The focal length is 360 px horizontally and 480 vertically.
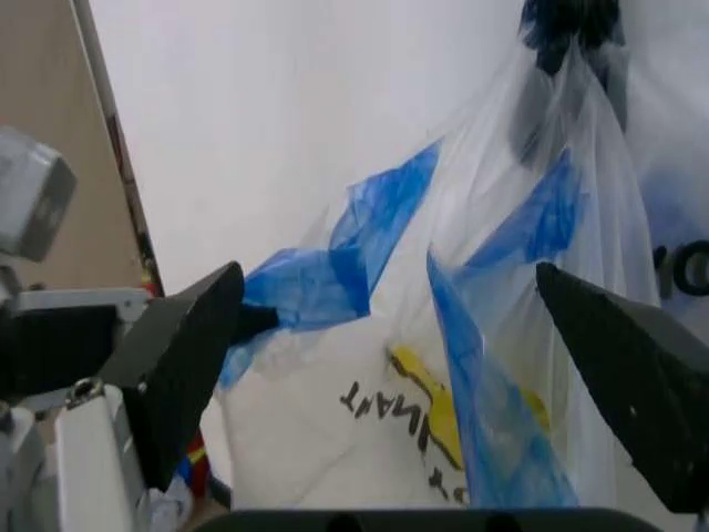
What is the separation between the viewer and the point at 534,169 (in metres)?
0.28

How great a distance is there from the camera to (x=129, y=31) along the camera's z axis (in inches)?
24.29

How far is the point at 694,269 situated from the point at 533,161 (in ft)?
0.38

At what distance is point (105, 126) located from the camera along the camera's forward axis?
177.0 cm

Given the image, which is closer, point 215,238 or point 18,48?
point 215,238

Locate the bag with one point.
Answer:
(443, 367)

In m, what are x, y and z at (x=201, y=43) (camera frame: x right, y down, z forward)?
(-0.216, -0.244, 0.513)

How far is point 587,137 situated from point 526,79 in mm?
61

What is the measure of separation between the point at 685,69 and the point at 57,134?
6.868ft

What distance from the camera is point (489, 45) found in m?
0.30

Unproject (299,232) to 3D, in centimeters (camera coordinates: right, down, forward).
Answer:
(-6.9, -3.8, 48.4)

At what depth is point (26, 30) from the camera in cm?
147.3

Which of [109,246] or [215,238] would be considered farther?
[109,246]

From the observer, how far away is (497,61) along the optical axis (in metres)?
0.29

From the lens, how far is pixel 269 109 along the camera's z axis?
0.46 m

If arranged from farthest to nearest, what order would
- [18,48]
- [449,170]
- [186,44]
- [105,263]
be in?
[105,263], [18,48], [186,44], [449,170]

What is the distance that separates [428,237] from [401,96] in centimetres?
10.9

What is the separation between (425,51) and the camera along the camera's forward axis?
329 mm
